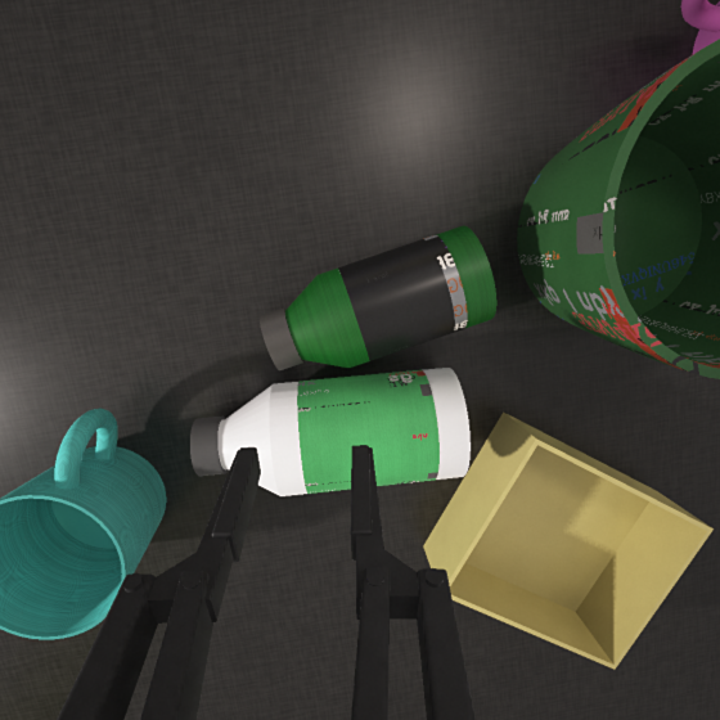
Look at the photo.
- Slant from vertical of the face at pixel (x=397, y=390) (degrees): 31
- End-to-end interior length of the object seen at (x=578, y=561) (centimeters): 11.6
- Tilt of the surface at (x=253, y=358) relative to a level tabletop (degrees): 0
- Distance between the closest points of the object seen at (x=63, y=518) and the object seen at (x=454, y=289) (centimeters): 8.9
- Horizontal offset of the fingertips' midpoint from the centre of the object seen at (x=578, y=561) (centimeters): 17.2
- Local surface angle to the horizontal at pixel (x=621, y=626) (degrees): 90
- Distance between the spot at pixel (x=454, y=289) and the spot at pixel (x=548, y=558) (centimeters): 20.2
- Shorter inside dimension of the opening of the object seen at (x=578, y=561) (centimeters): 9.6
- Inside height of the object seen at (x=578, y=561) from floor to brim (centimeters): 4.2
